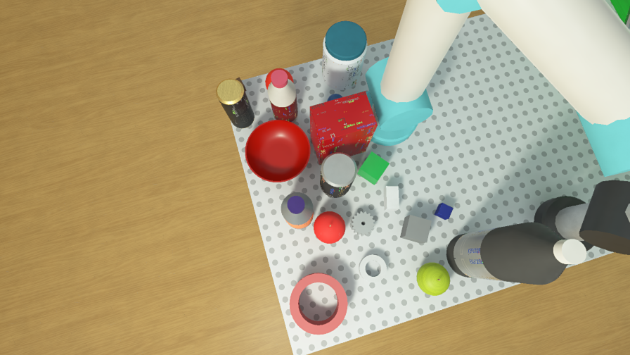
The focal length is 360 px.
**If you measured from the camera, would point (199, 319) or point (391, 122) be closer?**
point (391, 122)

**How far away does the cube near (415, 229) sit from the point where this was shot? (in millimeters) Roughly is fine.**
about 710 millimeters

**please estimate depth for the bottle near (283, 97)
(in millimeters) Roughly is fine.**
about 678 millimeters

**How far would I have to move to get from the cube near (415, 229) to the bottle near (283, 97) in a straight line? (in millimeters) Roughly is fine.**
about 362 millimeters

